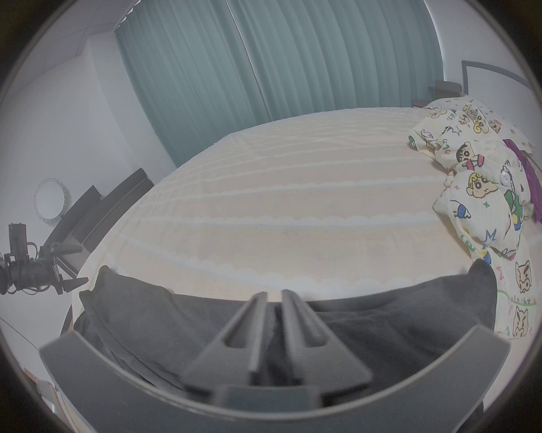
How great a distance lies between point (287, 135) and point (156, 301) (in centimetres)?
58.6

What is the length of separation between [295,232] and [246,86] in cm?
155.9

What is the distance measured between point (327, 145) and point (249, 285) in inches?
13.73

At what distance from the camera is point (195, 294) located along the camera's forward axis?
14.0 centimetres

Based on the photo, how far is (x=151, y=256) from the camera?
21.2cm

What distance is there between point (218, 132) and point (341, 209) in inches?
70.69

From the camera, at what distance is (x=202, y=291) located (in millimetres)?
142

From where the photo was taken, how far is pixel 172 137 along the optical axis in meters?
1.680

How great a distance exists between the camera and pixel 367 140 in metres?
0.296

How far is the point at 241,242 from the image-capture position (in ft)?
0.590

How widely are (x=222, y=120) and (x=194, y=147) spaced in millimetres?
627

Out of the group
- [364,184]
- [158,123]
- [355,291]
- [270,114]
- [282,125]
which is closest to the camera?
[355,291]

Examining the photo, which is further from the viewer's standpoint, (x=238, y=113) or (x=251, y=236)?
(x=238, y=113)

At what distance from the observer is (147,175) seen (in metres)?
1.641

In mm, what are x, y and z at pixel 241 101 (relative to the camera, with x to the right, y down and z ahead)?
(-287, -1137, 1199)

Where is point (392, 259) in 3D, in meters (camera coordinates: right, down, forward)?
(0.113, 0.040, 0.109)

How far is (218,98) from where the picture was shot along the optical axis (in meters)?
1.216

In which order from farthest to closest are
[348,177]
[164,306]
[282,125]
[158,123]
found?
[158,123], [282,125], [348,177], [164,306]

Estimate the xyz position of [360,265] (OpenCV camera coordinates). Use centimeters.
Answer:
(8.1, 4.4, 11.7)

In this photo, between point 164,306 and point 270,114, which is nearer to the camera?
point 164,306

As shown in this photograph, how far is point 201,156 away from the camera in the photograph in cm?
73.7

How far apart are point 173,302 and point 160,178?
2.384m

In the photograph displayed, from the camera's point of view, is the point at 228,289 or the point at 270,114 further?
the point at 270,114
